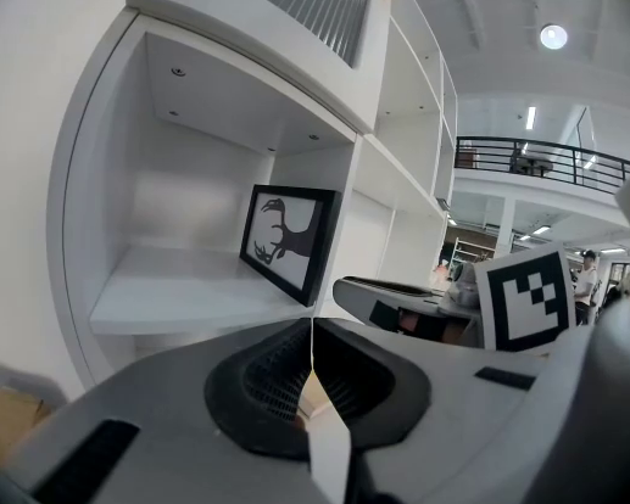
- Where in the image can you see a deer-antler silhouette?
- (288, 240)
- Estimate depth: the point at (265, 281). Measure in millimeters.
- 284 millimetres
